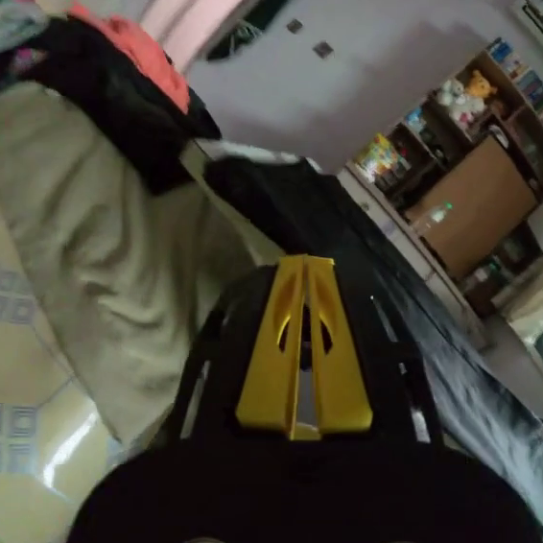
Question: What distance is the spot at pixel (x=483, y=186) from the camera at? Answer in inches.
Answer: Somewhere near 51.3 in.

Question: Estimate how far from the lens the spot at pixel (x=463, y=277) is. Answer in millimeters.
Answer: Close to 1488 mm.

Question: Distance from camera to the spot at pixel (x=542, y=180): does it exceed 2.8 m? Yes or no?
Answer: no

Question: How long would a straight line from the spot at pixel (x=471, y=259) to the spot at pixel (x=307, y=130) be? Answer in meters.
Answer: Estimated: 1.494 m.

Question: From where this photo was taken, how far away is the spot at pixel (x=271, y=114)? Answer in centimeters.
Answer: The camera is 186.9 cm from the spot at pixel (x=271, y=114).

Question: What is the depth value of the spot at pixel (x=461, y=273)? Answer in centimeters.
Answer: 148.7 cm, roughly.

